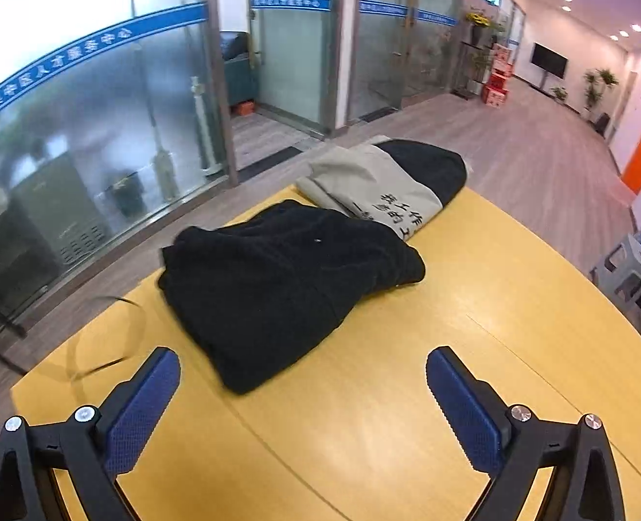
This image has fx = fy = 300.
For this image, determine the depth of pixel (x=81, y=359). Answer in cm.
About 40.8 centimeters from the camera.
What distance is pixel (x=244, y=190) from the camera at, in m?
Roughly 1.921 meters.
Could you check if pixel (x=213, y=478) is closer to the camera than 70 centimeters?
Yes
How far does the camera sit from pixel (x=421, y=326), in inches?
The depth is 19.7 inches.
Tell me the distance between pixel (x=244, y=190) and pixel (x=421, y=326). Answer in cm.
Straight line: 168.0 centimeters.
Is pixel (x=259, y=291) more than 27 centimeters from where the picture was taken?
Yes
